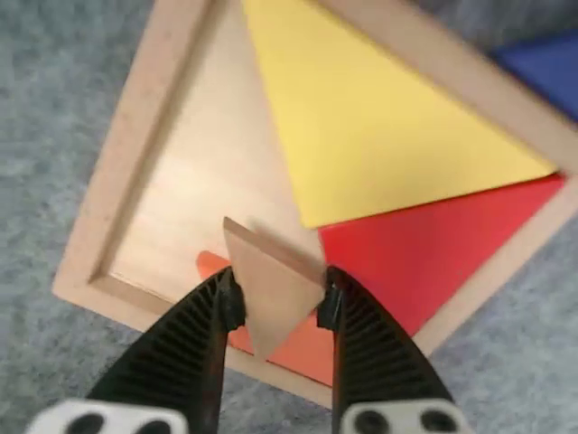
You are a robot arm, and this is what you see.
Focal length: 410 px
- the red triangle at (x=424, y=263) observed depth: 5.2 inches.
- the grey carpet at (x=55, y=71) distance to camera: 4.2 inches.
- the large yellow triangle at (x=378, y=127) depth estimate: 4.4 inches.
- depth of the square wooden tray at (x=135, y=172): 4.6 inches.
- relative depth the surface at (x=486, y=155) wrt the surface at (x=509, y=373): -2.3 inches.
